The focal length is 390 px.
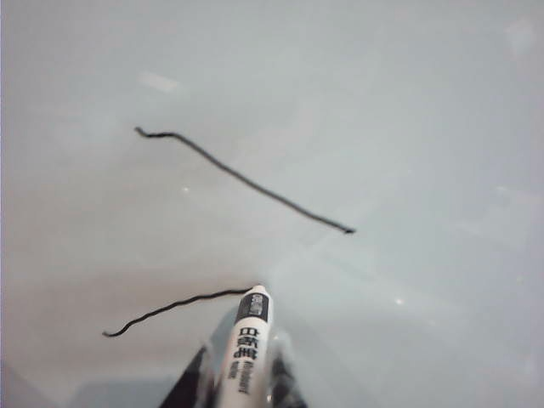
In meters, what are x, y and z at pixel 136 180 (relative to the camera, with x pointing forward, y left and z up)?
(0.227, 0.082, 0.013)

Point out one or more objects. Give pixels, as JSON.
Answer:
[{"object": "pen", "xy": [246, 348]}]

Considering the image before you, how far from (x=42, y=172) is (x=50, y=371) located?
172 mm

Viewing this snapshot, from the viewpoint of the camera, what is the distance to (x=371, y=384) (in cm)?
20.9

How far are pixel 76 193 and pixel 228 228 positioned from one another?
10.3cm

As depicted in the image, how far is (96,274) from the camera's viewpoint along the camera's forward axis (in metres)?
0.26

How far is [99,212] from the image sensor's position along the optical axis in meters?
0.24

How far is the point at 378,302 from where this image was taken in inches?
7.96

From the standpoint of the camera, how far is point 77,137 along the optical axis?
231 mm

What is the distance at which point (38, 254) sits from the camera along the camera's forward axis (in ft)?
0.89

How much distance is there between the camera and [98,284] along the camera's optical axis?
256 mm

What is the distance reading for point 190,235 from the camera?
0.22 meters

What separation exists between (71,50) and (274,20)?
0.12 m

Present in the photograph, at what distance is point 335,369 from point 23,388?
0.28m

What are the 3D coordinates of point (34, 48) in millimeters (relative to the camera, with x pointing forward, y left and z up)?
(230, 144, 92)
